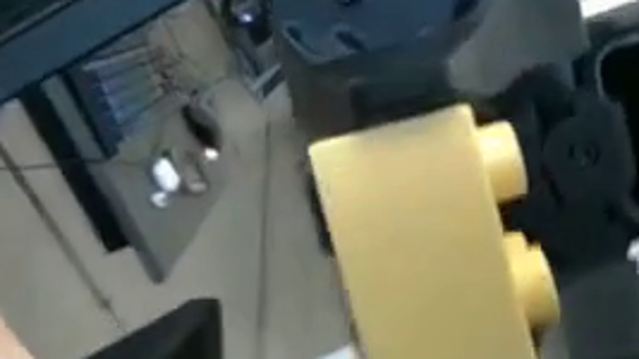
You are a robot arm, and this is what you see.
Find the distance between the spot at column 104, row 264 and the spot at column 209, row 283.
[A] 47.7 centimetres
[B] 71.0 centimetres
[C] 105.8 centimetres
C
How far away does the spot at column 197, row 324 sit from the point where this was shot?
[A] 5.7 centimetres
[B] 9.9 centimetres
B
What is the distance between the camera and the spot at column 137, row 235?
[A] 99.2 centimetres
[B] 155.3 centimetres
A
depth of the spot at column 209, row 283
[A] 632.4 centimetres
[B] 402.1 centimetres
B
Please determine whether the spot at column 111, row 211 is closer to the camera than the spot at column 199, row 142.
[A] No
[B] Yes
B
